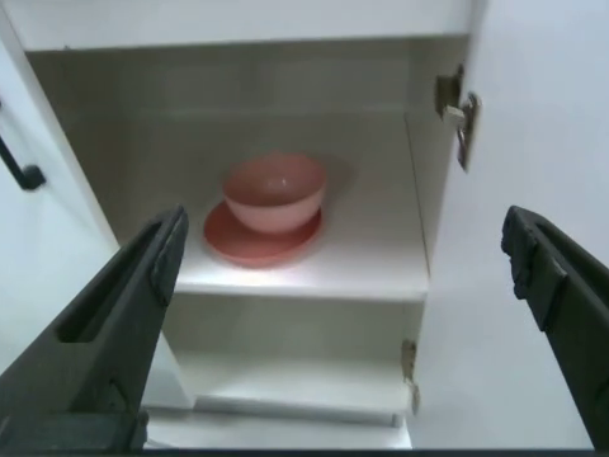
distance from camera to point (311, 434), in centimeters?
Estimated at 73.5 cm.
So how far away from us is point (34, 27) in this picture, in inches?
It's 12.2 in away.
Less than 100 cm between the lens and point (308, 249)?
yes
